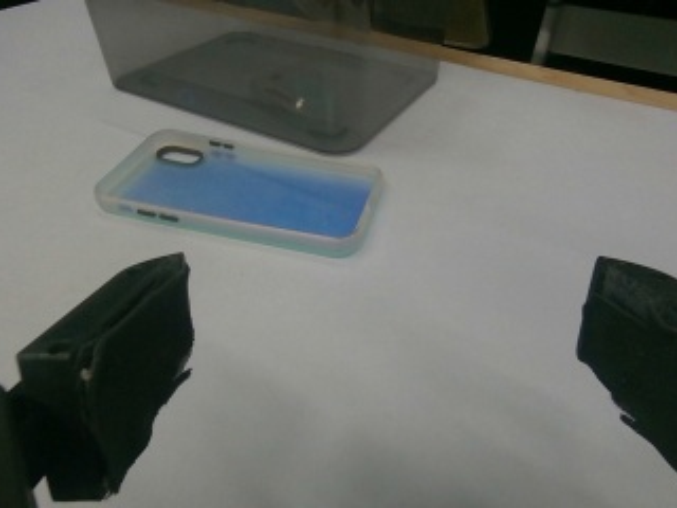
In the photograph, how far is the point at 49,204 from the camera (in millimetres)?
250

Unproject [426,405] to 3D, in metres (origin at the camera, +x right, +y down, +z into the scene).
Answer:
(0.032, 0.054, 0.165)

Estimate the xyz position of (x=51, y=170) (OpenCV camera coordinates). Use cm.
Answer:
(-17.2, -5.0, 27.4)

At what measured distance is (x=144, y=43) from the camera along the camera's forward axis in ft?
1.029

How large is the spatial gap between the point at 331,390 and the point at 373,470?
0.032 metres

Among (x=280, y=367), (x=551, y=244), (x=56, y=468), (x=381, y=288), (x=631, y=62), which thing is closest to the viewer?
(x=56, y=468)

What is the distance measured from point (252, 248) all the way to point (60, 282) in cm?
8.8

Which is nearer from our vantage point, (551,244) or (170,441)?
(170,441)

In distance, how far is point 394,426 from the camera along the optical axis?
6.27 inches

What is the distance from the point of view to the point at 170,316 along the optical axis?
0.079 metres

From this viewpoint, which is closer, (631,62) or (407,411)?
(407,411)

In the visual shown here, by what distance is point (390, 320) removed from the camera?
19.4 centimetres

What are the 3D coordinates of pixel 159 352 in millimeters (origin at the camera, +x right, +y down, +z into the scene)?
(-30, 16, 76)

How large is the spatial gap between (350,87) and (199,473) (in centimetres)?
20.8

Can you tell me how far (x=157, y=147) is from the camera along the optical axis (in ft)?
0.970

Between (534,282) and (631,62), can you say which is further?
(631,62)

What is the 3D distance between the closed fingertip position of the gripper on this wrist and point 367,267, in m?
0.104

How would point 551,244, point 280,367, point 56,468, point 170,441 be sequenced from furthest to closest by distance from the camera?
point 551,244 > point 280,367 > point 170,441 > point 56,468

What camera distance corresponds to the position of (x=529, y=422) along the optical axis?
0.527ft

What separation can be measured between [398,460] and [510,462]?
37 mm

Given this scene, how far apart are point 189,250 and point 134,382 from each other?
163 millimetres

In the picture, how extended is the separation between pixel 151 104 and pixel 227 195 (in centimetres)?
14.2

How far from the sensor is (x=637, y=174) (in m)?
0.279

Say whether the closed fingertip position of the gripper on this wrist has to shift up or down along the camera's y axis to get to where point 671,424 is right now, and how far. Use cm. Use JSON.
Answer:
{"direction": "down", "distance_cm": 2.0}

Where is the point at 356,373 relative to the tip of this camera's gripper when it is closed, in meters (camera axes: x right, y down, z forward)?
(-0.002, 0.039, 0.062)

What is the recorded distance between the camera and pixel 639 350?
75mm

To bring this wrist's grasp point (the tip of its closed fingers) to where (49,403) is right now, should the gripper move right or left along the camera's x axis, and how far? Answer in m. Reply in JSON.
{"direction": "left", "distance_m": 0.046}
